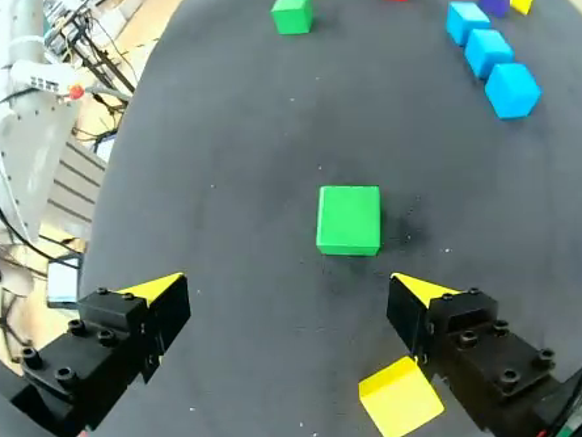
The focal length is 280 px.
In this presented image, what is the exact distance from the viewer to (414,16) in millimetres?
198

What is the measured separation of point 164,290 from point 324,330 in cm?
9.0

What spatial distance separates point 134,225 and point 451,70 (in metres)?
0.28

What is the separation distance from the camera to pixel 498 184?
142 mm

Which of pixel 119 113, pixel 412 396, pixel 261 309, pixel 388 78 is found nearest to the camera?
pixel 412 396

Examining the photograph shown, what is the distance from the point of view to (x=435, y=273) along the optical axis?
5.44 inches

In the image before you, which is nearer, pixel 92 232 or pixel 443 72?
pixel 443 72

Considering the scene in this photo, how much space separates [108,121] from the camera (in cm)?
145.3

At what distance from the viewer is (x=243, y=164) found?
186 millimetres

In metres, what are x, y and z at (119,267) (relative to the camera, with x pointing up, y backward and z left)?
(-0.041, -0.182, 0.130)

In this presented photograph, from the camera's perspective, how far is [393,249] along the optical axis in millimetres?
148

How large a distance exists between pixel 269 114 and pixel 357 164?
0.252 ft

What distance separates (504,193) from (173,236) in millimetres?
222

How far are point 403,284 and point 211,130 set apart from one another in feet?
0.58

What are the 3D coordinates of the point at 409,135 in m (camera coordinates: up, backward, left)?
(0.053, -0.166, -0.079)

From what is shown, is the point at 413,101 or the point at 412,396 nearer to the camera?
the point at 412,396

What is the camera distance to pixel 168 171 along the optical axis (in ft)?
0.65

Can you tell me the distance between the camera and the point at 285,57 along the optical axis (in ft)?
0.69

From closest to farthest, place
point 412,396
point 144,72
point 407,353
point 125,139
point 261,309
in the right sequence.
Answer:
point 412,396 < point 407,353 < point 261,309 < point 125,139 < point 144,72

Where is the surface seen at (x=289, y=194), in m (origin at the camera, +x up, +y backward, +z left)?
(0.015, -0.172, 0.001)

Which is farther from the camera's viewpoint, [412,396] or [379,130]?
[379,130]

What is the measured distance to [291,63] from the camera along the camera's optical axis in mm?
207

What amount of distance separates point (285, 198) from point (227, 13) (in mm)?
258
